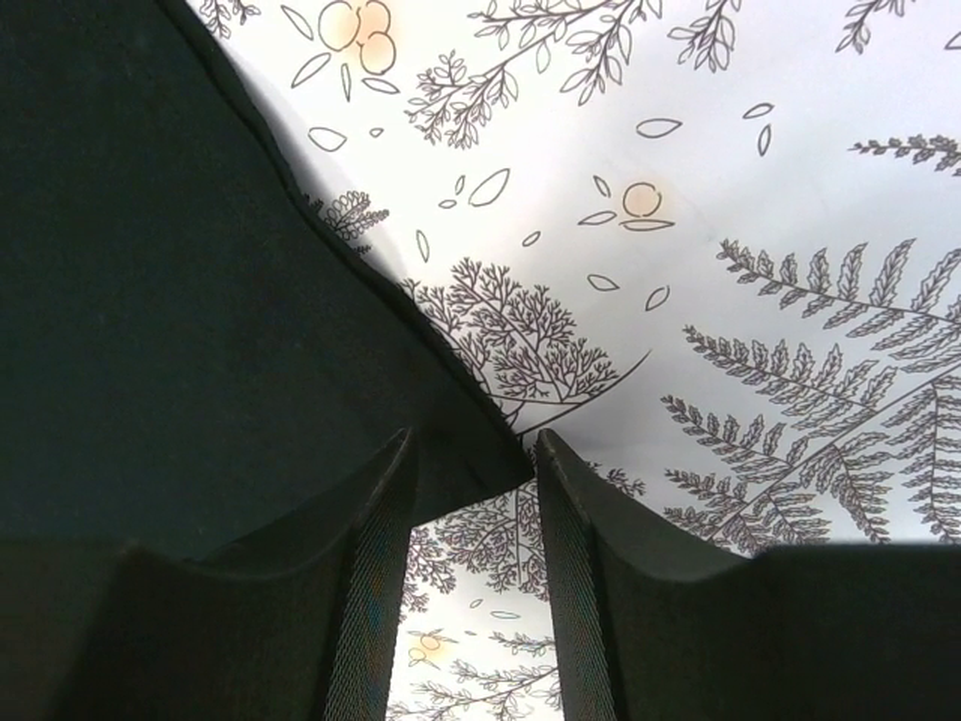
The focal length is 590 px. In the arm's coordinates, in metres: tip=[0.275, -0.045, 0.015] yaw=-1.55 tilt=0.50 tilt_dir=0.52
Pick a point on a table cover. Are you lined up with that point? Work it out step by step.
Table cover: pixel (671, 217)
Going straight down, the gripper lands at: (481, 431)
Gap right in the picture ≈ 0.040 m
Gap up in the picture ≈ 0.058 m
Picture right, in the arm's axes = (cos(yaw), sin(yaw)) = (cos(-1.55), sin(-1.55)) = (0.021, -1.000)
Picture up, in the arm's axes = (-sin(yaw), cos(yaw)) = (1.000, 0.021)
Move = gap right · picture right + gap up · picture up = 0.040 · (0.021, -1.000) + 0.058 · (1.000, 0.021) = (0.059, -0.039) m
Target = tip + move = (0.275, -0.045) + (0.059, -0.039) = (0.334, -0.084) m
Length of the move = √(0.059² + (-0.039)²) = 0.071 m
Lined up (within 0.02 m)? 0.071 ≥ 0.02, so no
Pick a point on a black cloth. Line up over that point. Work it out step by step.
Black cloth: pixel (207, 361)
Going straight down, the gripper lands at: (481, 431)
Gap right in the picture ≈ -0.081 m
Gap up in the picture ≈ 0.012 m
Picture right, in the arm's axes = (cos(yaw), sin(yaw)) = (cos(-1.55), sin(-1.55)) = (0.021, -1.000)
Picture up, in the arm's axes = (-sin(yaw), cos(yaw)) = (1.000, 0.021)
Move = gap right · picture right + gap up · picture up = -0.081 · (0.021, -1.000) + 0.012 · (1.000, 0.021) = (0.010, 0.081) m
Target = tip + move = (0.275, -0.045) + (0.010, 0.081) = (0.285, 0.036) m
Length of the move = √(0.010² + 0.081²) = 0.082 m
Lined up to begin with (within 0.02 m)? 0.082 ≥ 0.02, so no
